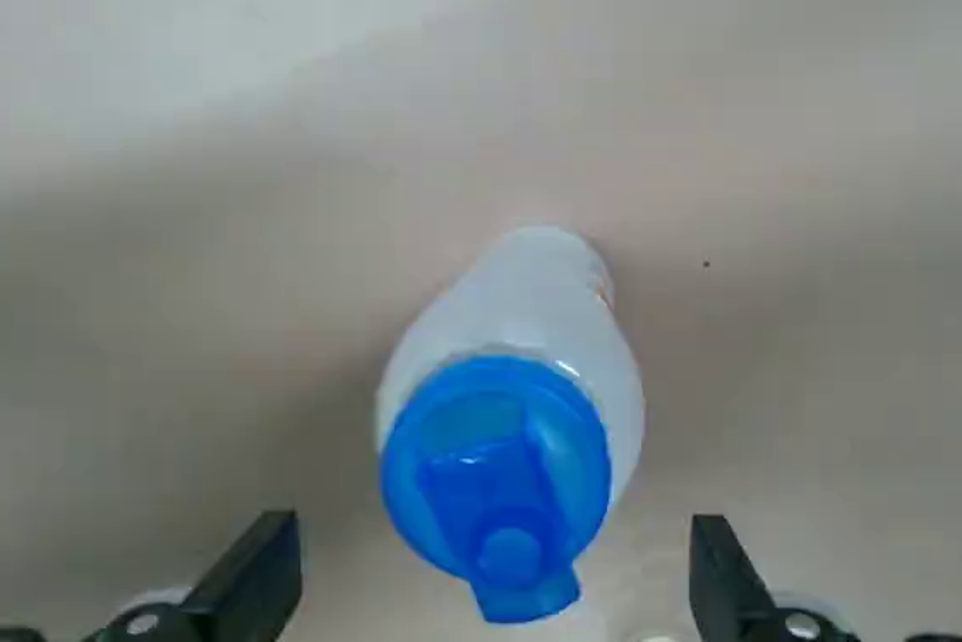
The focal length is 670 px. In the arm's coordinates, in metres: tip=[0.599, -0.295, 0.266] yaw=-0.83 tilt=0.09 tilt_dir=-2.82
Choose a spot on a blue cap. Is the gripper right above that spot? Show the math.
Blue cap: at (494, 471)
Spot straight below the gripper: (503, 503)
Offset right in the picture ≈ -0.002 m
Offset up in the picture ≈ 0.008 m
Picture right, in the arm's axes = (cos(yaw), sin(yaw)) = (cos(-0.83), sin(-0.83)) = (0.675, -0.738)
Picture up, in the arm's axes = (-sin(yaw), cos(yaw)) = (0.738, 0.675)
Move = offset right × picture right + offset up × picture up = -0.002 × (0.675, -0.738) + 0.008 × (0.738, 0.675) = (0.005, 0.007) m
Target = tip + move = (0.599, -0.295) + (0.005, 0.007) = (0.604, -0.288) m
Distance to move = √(0.005² + 0.007²) = 0.009 m
Lined up (within 0.02 m)? 0.009 < 0.02, so yes
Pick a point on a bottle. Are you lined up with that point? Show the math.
Bottle: at (510, 409)
Spot straight below the gripper: (503, 503)
Offset right in the picture ≈ 0.001 m
Offset up in the picture ≈ 0.021 m
Picture right, in the arm's axes = (cos(yaw), sin(yaw)) = (cos(-0.83), sin(-0.83)) = (0.675, -0.738)
Picture up, in the arm's axes = (-sin(yaw), cos(yaw)) = (0.738, 0.675)
Move = offset right × picture right + offset up × picture up = 0.001 × (0.675, -0.738) + 0.021 × (0.738, 0.675) = (0.016, 0.013) m
Target = tip + move = (0.599, -0.295) + (0.016, 0.013) = (0.615, -0.282) m
Distance to move = √(0.016² + 0.013²) = 0.021 m
Lined up (within 0.02 m)? 0.021 ≥ 0.02, so no
